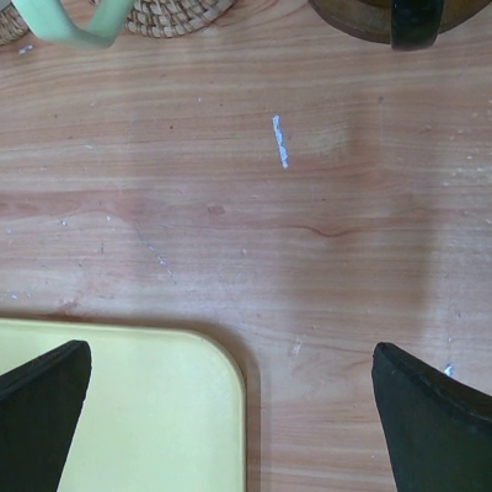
Question: lateral offset of the brown coaster at pixel (5, 27) from the gripper fingers?
Answer: Left 13 cm.

Question: What forward distance along the tool axis separates the fingertips from the brown coaster at pixel (5, 27)?
Answer: About 20 cm.

